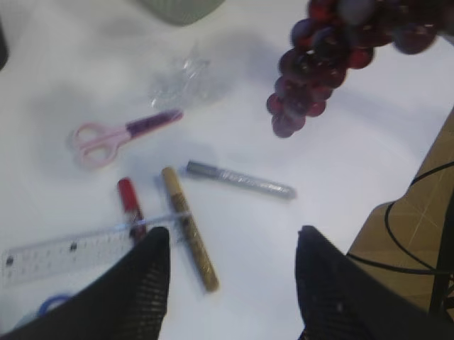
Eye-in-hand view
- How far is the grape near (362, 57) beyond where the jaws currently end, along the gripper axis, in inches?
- 4.7 in more.
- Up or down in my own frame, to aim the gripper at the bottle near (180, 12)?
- Go up.
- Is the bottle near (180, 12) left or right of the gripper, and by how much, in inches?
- 2.6 in to the left, roughly.
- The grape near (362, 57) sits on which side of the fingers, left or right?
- My answer: right.
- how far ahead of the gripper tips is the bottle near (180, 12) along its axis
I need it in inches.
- 15.4 in or so.
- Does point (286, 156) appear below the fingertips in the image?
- No.
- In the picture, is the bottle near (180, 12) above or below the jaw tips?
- The bottle near (180, 12) appears above the jaw tips in the picture.
